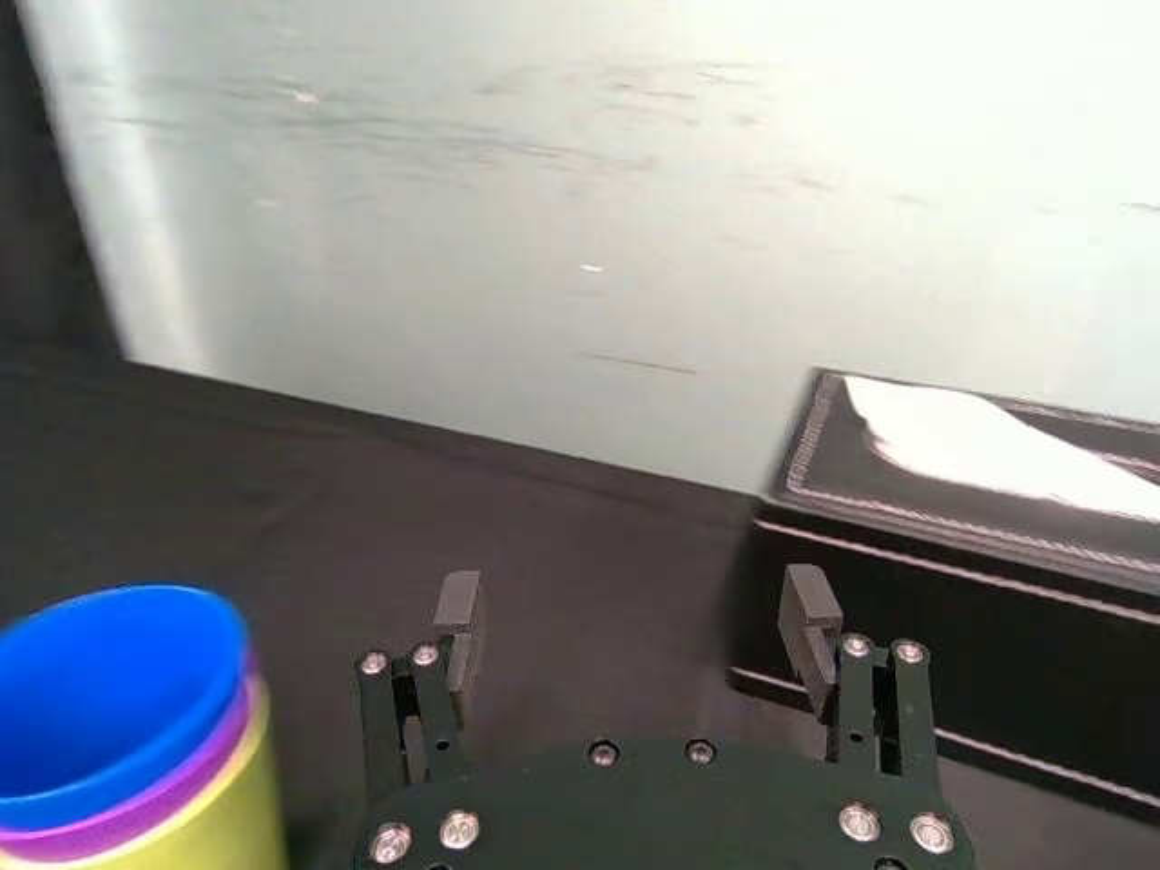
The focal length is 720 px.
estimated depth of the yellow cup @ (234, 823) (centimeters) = 17.4
